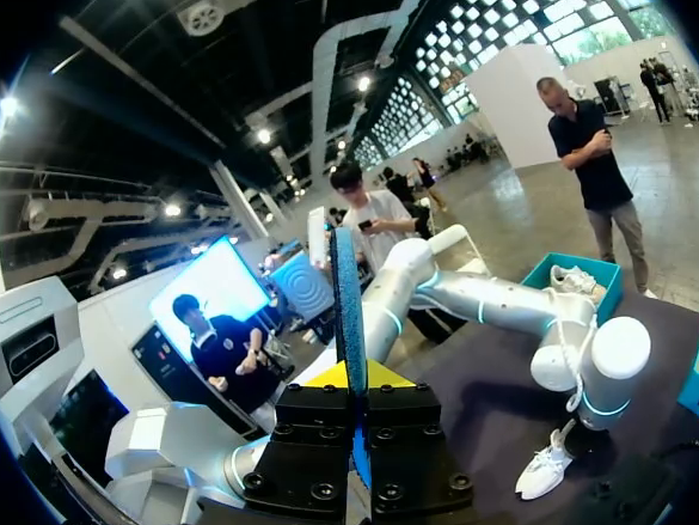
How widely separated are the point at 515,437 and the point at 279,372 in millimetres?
3609

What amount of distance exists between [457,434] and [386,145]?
25.408 ft

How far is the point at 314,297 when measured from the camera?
11.112 ft

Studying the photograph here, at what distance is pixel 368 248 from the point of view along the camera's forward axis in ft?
5.859

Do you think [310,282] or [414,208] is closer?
[310,282]

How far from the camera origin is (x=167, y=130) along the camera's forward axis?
10.199ft

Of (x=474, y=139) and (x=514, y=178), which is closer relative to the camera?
(x=514, y=178)

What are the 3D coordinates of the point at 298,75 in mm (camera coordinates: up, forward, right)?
(3909, 4143, -1119)

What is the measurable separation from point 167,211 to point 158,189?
81.8 cm

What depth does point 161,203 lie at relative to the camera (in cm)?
440.8

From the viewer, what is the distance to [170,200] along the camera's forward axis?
15.343 feet

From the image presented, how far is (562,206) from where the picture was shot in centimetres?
250.6

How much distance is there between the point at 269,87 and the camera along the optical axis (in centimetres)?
400.5

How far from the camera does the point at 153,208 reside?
13.993 ft

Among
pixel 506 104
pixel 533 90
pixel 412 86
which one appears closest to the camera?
pixel 533 90

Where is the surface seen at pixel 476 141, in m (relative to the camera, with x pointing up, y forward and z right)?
(3.575, 6.097, 3.669)

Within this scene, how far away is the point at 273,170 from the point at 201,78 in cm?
402.8
